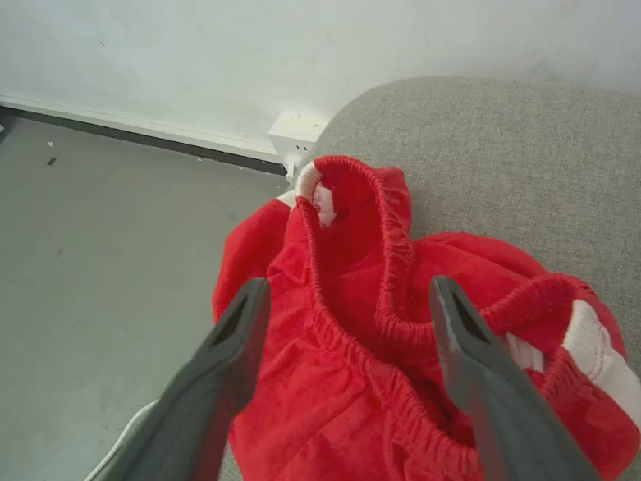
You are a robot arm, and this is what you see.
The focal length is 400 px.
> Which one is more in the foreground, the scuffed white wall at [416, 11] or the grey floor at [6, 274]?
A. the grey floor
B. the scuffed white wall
B
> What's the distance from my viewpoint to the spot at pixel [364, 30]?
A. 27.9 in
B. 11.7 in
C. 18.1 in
C
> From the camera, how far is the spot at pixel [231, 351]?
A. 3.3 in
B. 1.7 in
A
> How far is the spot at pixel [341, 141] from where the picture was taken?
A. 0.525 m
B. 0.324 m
B
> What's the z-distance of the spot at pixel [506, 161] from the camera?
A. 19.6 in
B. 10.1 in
B
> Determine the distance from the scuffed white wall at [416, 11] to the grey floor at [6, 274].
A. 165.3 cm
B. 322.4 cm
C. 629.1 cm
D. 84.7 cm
D
